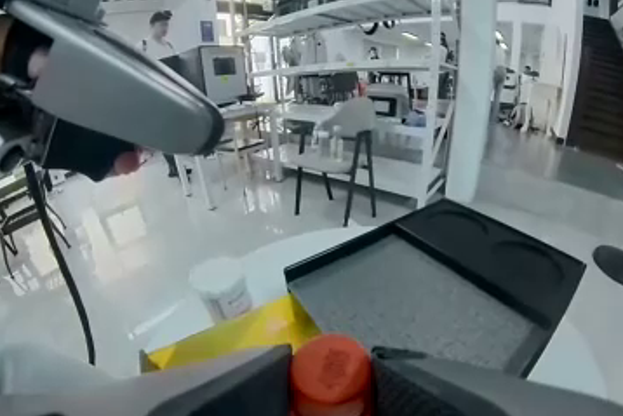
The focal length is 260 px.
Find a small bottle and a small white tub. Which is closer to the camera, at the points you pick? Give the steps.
Small bottle: at (333, 411), depth ≈ 8.1 cm
Small white tub: at (228, 286), depth ≈ 24.0 cm
Comparison: 8.1 < 24.0
Closer: small bottle
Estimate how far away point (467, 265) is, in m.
0.243
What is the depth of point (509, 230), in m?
0.280
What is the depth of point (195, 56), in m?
1.654
